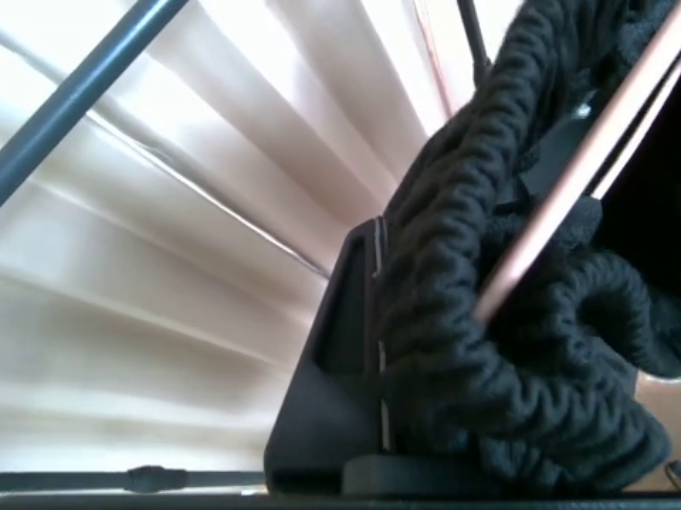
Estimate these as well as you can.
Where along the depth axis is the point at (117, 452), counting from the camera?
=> 37.6 inches
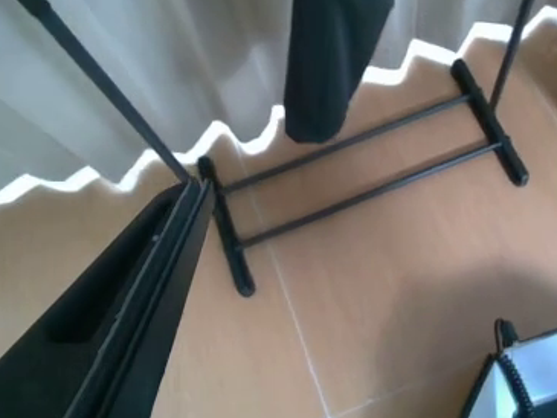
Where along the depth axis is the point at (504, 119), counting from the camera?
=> 51.7 inches
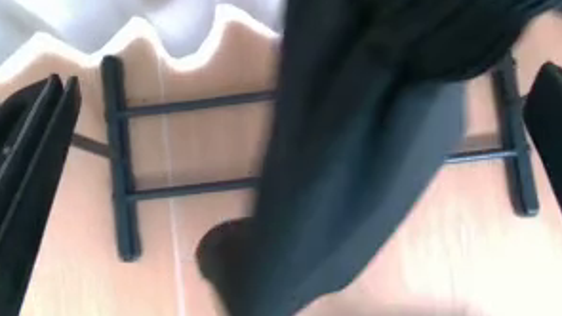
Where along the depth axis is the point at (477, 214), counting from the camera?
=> 47.8 inches
